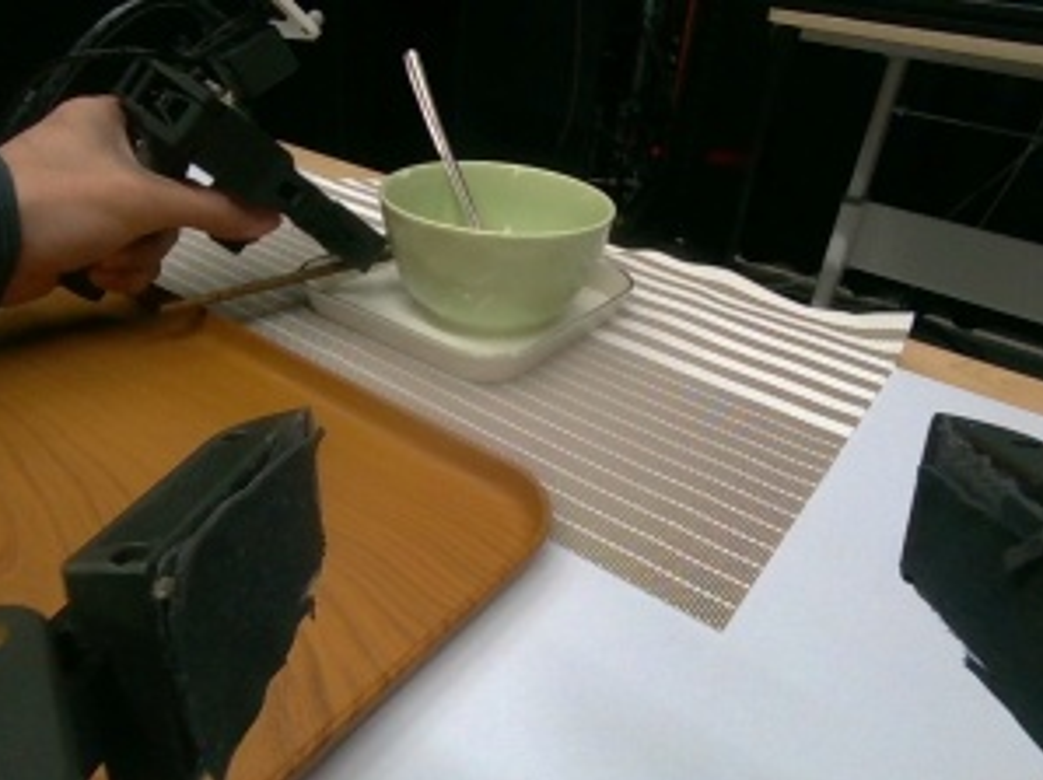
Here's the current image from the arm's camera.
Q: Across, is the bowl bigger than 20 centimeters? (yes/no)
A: no
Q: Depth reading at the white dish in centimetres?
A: roughly 42 centimeters
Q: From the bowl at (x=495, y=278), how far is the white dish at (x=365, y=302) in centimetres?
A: roughly 9 centimeters
